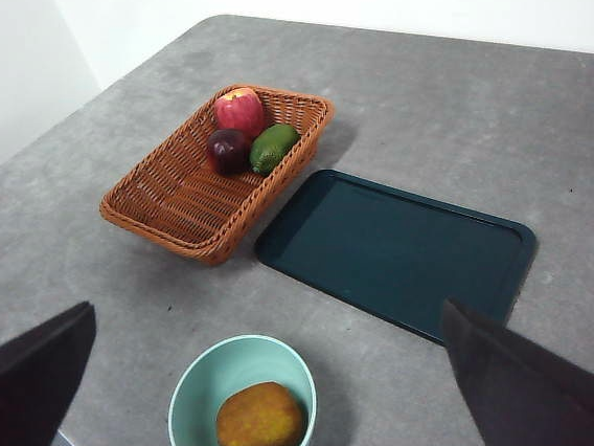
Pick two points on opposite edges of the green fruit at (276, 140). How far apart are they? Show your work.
True size ≈ 7.5 cm
Opposite edges: (252, 168), (290, 125)
Size in pixels = √((290 - 252)² + (168 - 125)²) = 57 px
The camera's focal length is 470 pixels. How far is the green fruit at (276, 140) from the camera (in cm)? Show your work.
Depth = focal length × true size / size in pixels = 470 × 7.5 / 57 = 61.8 cm
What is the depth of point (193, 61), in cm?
93.0
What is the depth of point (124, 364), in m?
0.487
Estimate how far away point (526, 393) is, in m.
0.088
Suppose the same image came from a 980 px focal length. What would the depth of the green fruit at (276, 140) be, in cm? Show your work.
Depth = focal length × true size / size in pixels = 980 × 7.5 / 57 = 128.9 cm
